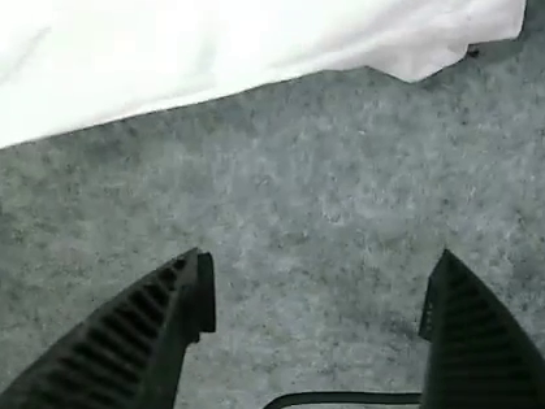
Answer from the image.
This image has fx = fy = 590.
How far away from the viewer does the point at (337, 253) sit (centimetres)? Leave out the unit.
20.0
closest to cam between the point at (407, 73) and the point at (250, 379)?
point at (407, 73)
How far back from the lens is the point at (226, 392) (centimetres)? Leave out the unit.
22.7
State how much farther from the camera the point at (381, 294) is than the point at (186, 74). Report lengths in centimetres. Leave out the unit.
4.4
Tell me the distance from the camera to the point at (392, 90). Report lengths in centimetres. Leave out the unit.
17.6
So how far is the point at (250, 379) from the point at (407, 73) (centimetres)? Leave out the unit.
12.6
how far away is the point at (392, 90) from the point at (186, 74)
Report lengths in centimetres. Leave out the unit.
6.1
